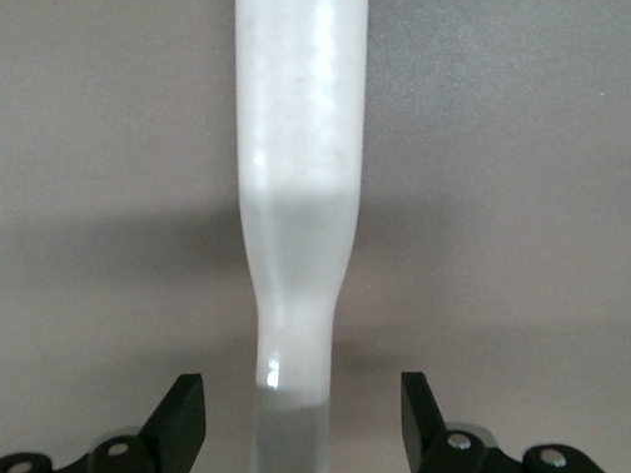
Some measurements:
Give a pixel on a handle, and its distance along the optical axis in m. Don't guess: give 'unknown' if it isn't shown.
(x=299, y=164), 0.145 m
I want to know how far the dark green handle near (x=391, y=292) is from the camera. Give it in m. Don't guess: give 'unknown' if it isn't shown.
unknown
